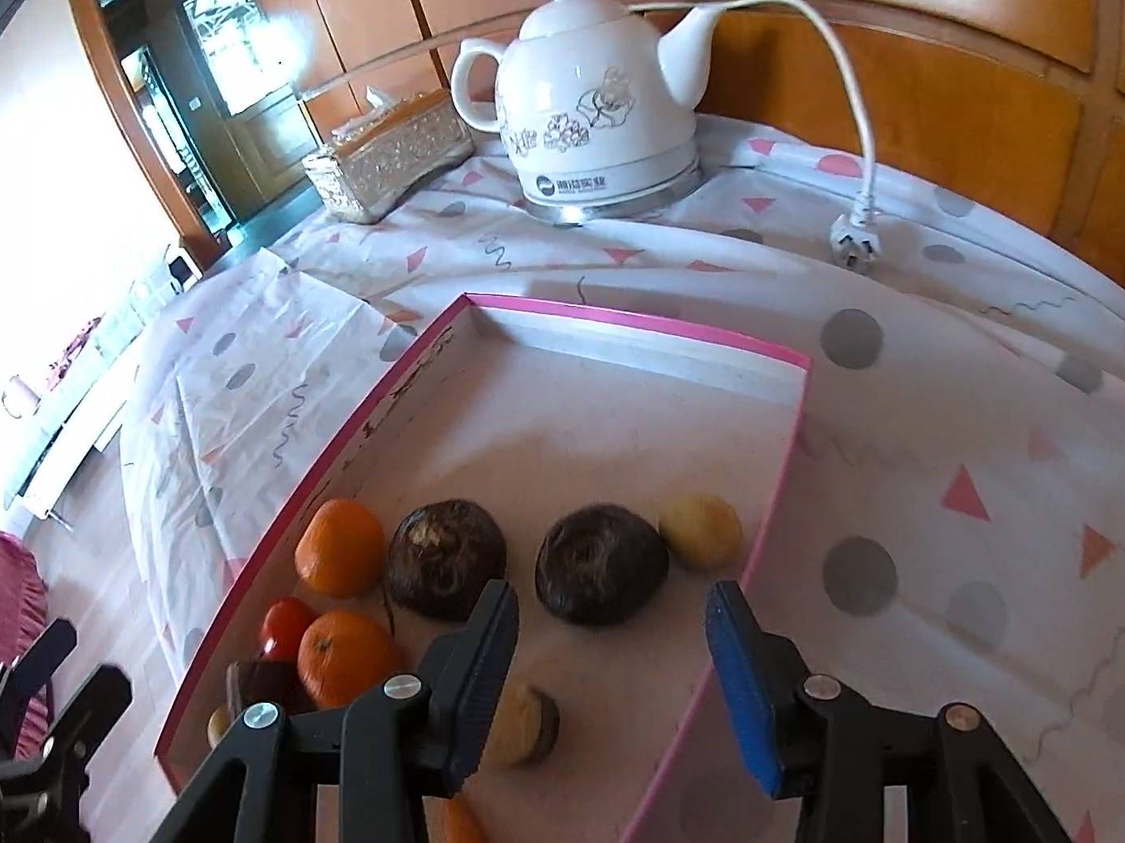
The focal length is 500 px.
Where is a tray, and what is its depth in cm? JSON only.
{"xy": [525, 408], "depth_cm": 23.1}
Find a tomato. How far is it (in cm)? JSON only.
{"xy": [288, 619], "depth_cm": 16.1}
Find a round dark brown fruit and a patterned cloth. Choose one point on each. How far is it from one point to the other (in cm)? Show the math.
Round dark brown fruit: pixel (601, 560), depth ≈ 15.6 cm
Patterned cloth: pixel (1022, 517), depth ≈ 15.9 cm
Gap in the image plane ≈ 18.1 cm
Depth gap = 15.9 - 15.6 = 0.3 cm
Total distance = √(gap in the image plane² + depth gap²) = √(18.1² + 0.3²) = 18.1 cm
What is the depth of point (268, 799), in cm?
4.5
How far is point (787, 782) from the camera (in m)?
0.061
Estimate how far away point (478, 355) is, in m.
0.260
